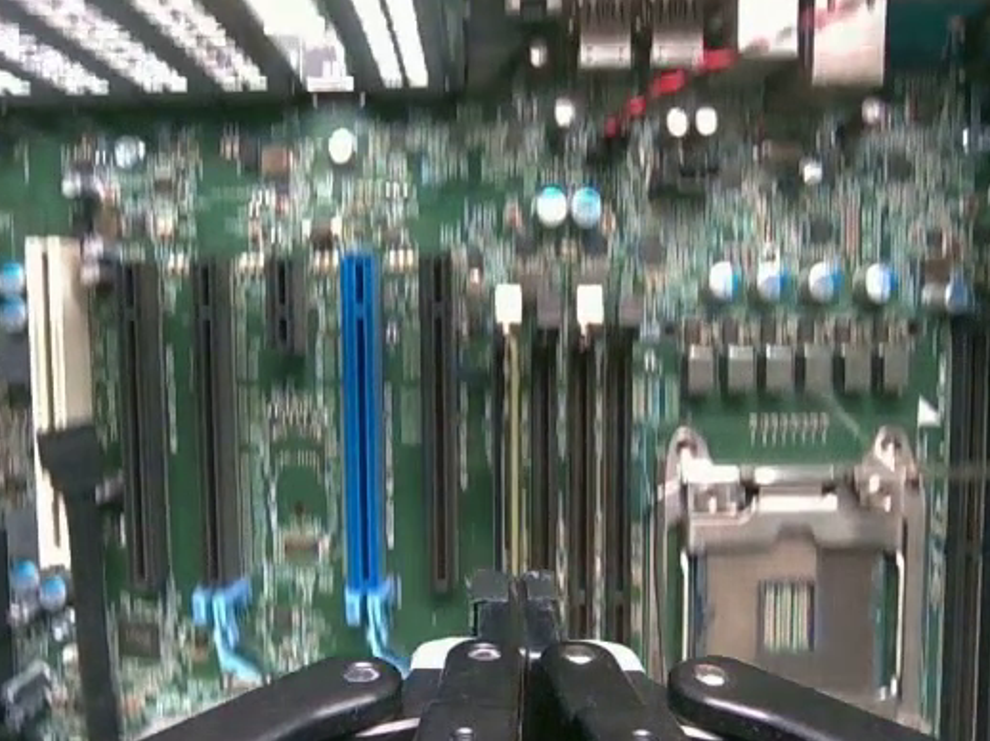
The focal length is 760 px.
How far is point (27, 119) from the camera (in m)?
0.205
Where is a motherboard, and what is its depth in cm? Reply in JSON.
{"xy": [383, 352], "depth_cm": 20.7}
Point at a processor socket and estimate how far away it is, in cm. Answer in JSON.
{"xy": [799, 556], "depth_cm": 20.5}
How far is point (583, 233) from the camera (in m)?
0.204
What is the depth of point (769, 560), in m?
0.205
